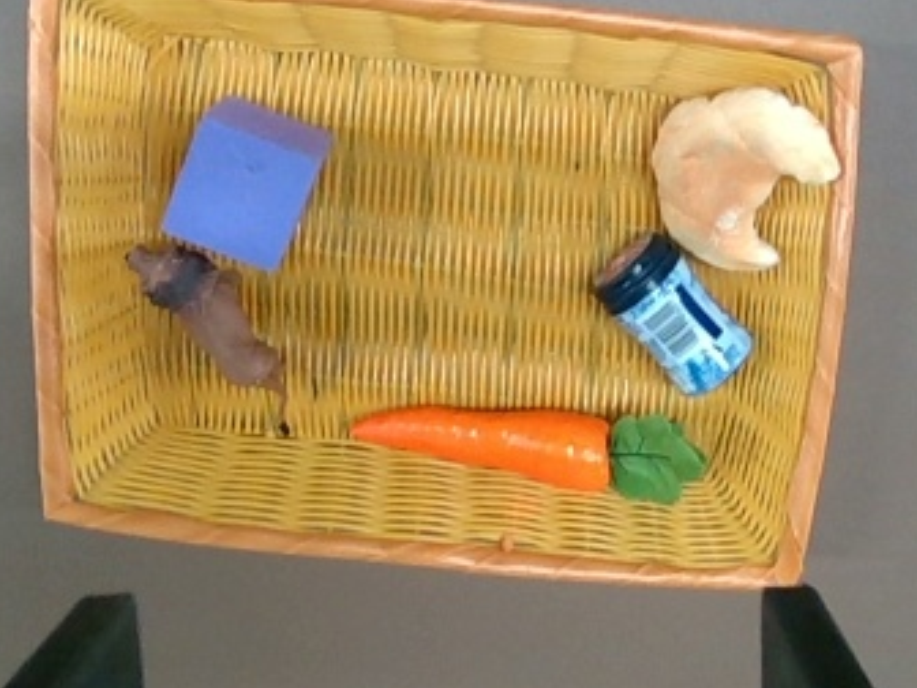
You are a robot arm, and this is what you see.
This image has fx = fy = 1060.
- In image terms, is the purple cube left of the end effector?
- Yes
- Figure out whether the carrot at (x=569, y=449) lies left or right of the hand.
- Right
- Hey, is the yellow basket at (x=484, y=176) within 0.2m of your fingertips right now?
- No
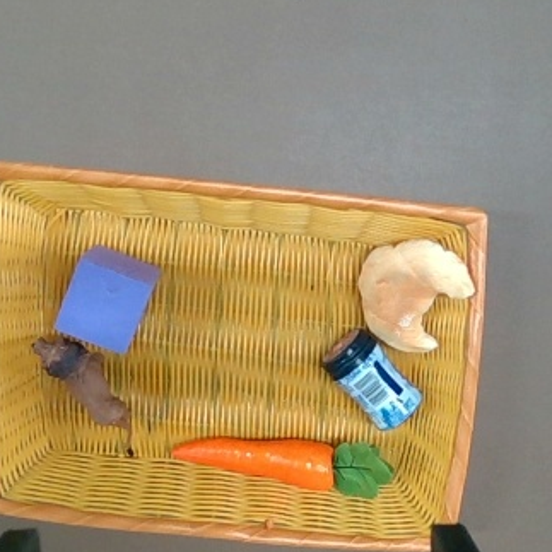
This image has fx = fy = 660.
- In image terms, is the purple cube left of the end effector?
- Yes
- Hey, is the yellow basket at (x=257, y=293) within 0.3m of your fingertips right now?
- No
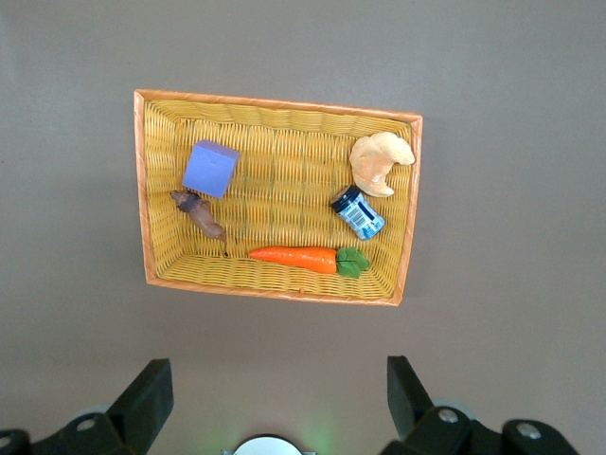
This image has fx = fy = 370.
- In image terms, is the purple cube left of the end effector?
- Yes
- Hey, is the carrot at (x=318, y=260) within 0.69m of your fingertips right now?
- Yes
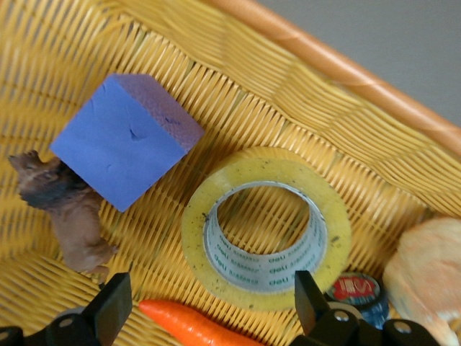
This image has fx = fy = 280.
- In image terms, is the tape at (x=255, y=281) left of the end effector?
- No
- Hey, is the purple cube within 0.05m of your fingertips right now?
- No
